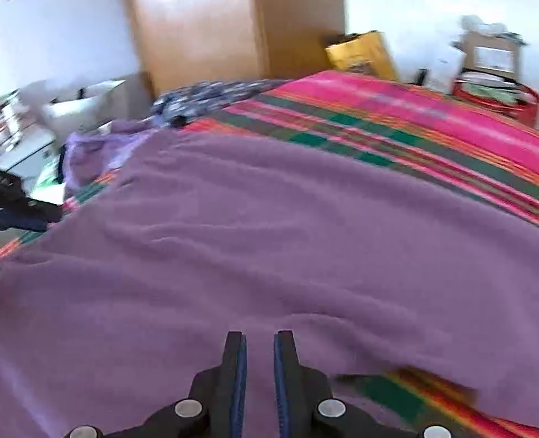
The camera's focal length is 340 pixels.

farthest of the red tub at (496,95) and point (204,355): the red tub at (496,95)
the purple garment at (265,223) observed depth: 24.8 centimeters
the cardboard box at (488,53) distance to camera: 87.5 centimeters
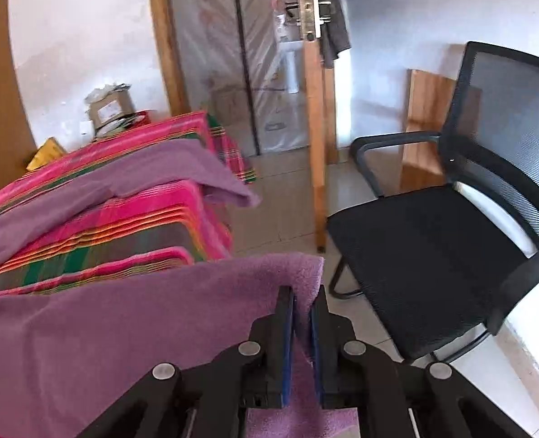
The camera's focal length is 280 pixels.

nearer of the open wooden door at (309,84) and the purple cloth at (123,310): the purple cloth
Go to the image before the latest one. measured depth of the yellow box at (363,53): 120.1 centimeters
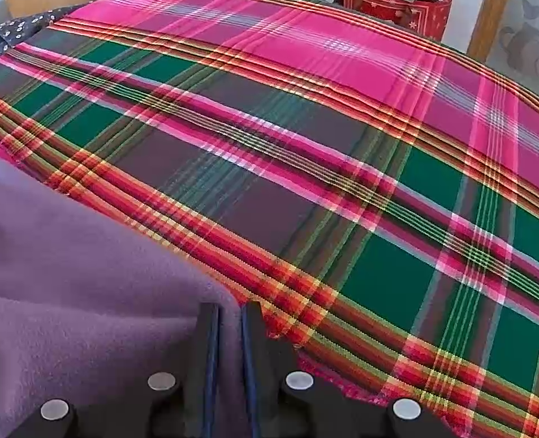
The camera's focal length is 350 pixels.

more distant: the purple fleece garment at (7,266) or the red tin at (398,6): the red tin
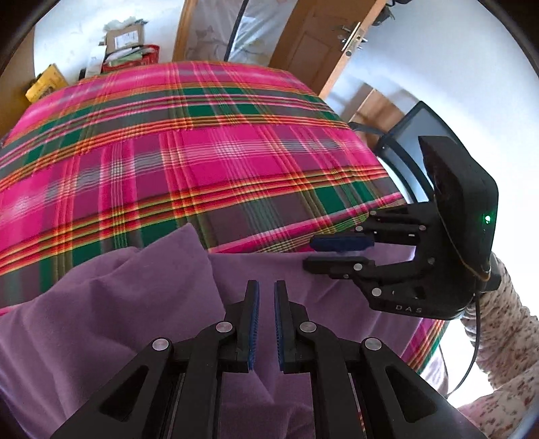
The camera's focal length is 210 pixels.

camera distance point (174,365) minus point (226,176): -15.8 centimeters
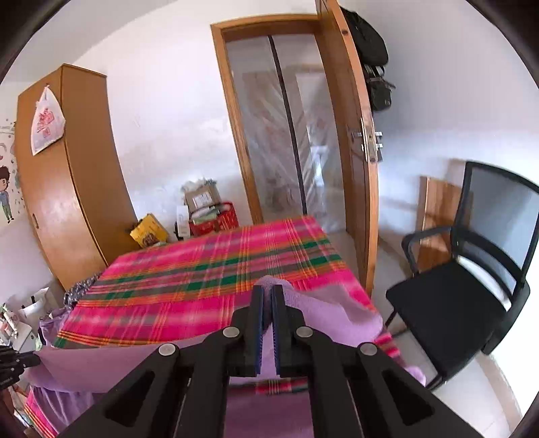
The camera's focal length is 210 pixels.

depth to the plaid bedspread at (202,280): 44.8 centimeters
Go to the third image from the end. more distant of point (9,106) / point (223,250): point (9,106)
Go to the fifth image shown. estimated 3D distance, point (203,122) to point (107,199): 87.3 centimeters
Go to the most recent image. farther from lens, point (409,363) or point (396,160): point (396,160)
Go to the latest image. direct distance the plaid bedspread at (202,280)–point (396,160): 131.6 centimeters
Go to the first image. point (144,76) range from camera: 154.2 centimeters
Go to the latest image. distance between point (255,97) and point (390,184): 124.7 centimeters
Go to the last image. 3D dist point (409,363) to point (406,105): 135.7 centimeters
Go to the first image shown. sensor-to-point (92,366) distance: 16.7 centimeters
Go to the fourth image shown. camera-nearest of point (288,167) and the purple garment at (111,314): the purple garment at (111,314)
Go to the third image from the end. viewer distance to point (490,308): 14.3 centimeters
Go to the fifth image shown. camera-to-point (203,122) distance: 123.1 centimeters
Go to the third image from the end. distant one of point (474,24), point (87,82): point (474,24)
